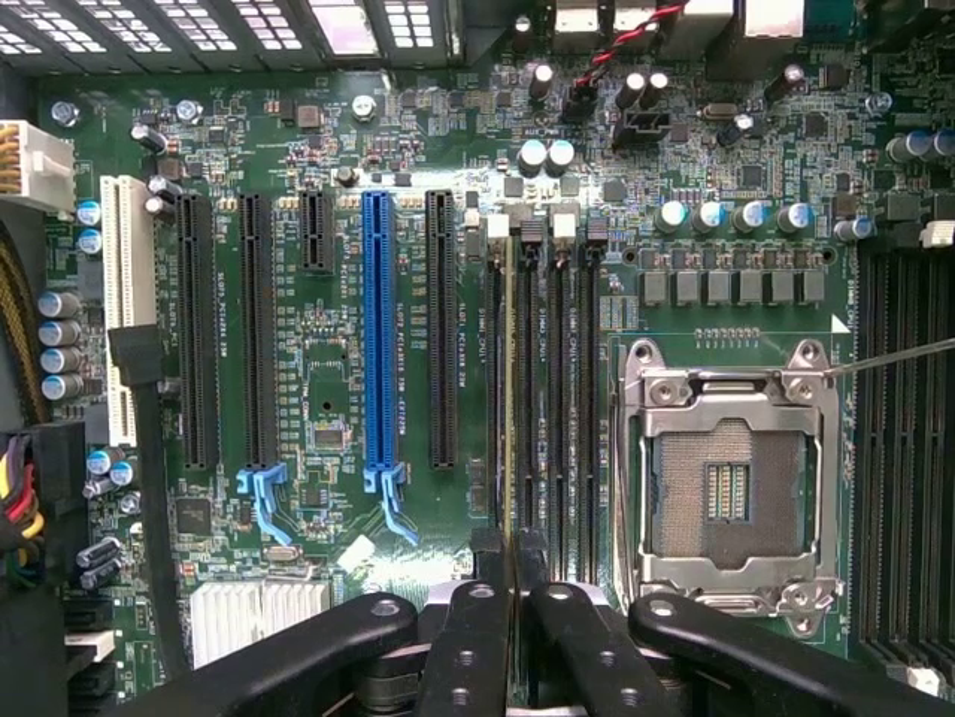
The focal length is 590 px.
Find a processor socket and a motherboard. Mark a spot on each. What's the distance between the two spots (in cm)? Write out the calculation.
Processor socket: at (731, 495), depth ≈ 19.8 cm
Motherboard: at (330, 375), depth ≈ 19.9 cm
Gap across the image ≈ 14.2 cm
Depth gap = 19.9 - 19.8 = 0.1 cm
Straight-line distance = √(gap across the image² + depth gap²) = √(14.2² + 0.1²) = 14.2 cm
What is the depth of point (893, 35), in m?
0.185
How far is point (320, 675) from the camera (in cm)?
8.6
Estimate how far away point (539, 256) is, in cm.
18.4
